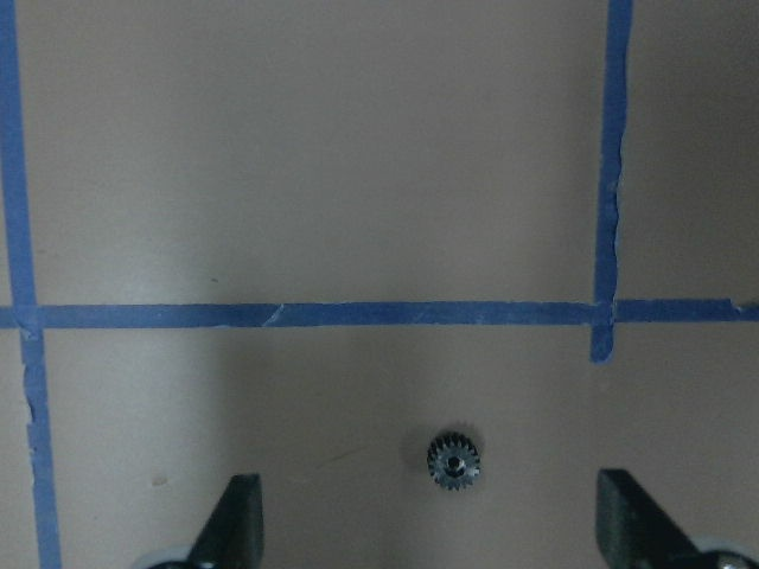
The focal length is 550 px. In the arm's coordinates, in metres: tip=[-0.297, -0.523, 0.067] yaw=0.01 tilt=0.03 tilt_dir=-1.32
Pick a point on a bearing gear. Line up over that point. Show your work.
Bearing gear: at (452, 455)
Where the gripper would land: (410, 395)
Gap right in the image ~ 0.017 m
Gap up in the image ~ -0.025 m
Image right, in the arm's axes = (cos(yaw), sin(yaw)) = (cos(0.01), sin(0.01)) = (1.000, 0.010)
Image up, in the arm's axes = (-sin(yaw), cos(yaw)) = (-0.010, 1.000)
Move = gap right * image right + gap up * image up = 0.017 * (1.000, 0.010) + (-0.025) * (-0.010, 1.000) = (0.017, -0.025) m
Goal = tip + move = (-0.297, -0.523) + (0.017, -0.025) = (-0.280, -0.548) m
Distance to move = sqrt(0.017**2 + (-0.025)**2) = 0.030 m
Lined up to begin with (within 0.02 m)? 0.030 >= 0.02, so no
